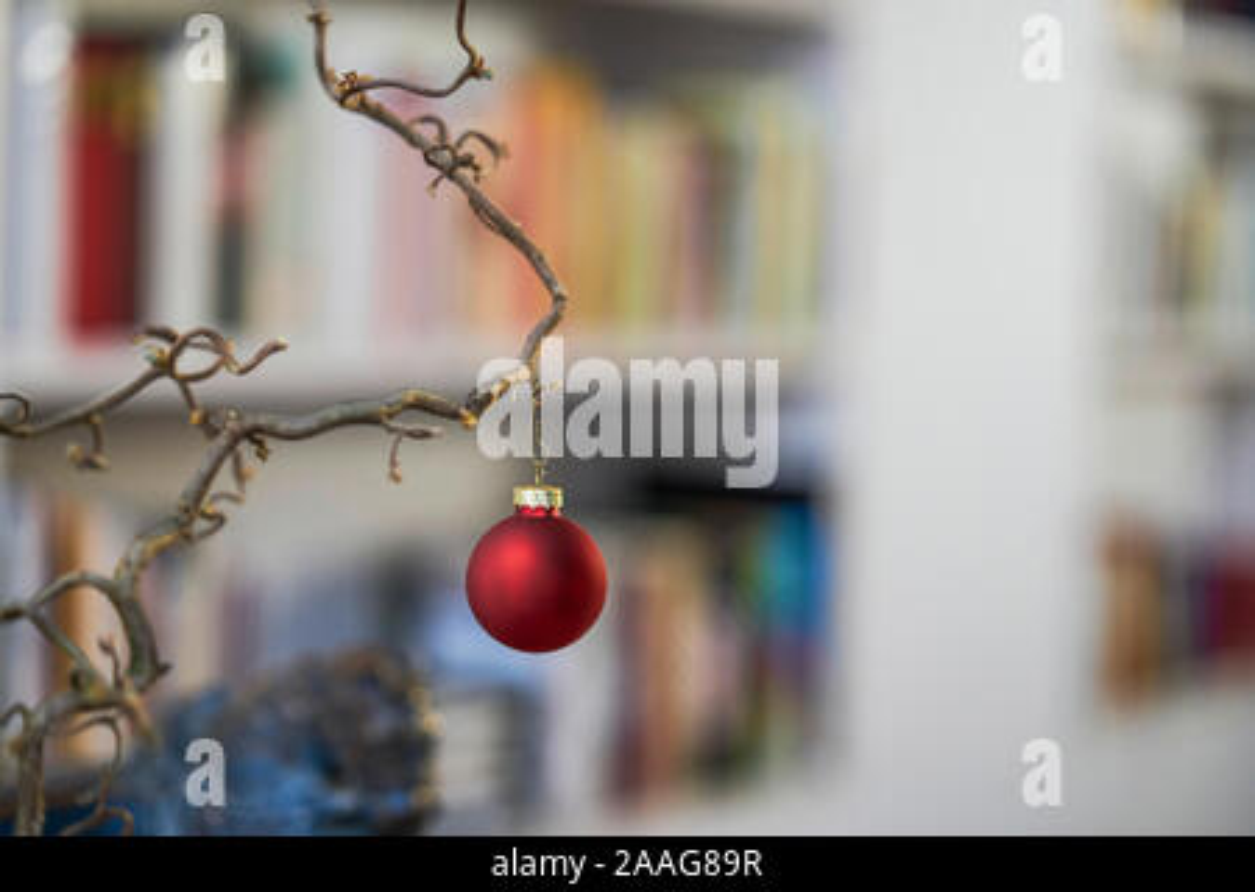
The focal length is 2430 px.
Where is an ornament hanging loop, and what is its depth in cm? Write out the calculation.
Position in the image: (536, 422)
Edge pixels: (534, 358), (539, 486)
Span in pixels = √((539 - 534)² + (486 - 358)²) = 128 px
Real span ≈ 3.7 cm
Depth = focal length × real span / span in pixels = 2430 × 3.7 / 128 = 70.2 cm
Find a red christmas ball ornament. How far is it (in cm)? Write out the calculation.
Position in the image: (536, 575)
Edge pixels: (536, 486), (536, 650)
Span in pixels = 650 - 486 = 164 px
Real span ≈ 4.7 cm
Depth = focal length × real span / span in pixels = 2430 × 4.7 / 164 = 69.6 cm
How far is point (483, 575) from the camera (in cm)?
69.0
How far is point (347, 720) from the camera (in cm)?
92.0
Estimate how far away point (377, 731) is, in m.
0.919
